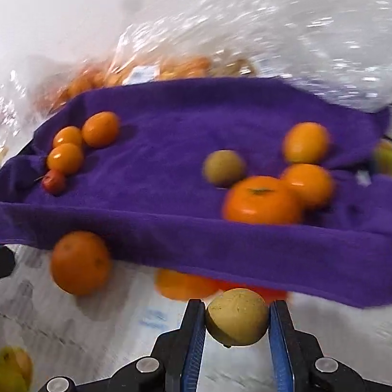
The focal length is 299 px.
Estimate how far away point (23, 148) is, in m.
0.247
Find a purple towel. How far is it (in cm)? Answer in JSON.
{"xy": [182, 204], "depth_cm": 21.1}
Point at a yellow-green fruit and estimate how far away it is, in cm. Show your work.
Pixel: (237, 317)
Edges: (237, 288), (237, 346)
Span in the image = 346 - 288 = 58 px
Real span ≈ 2.2 cm
Depth = focal length × real span / span in the image = 299 × 2.2 / 58 = 11.3 cm
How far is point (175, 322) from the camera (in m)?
0.158
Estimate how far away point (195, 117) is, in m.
0.294
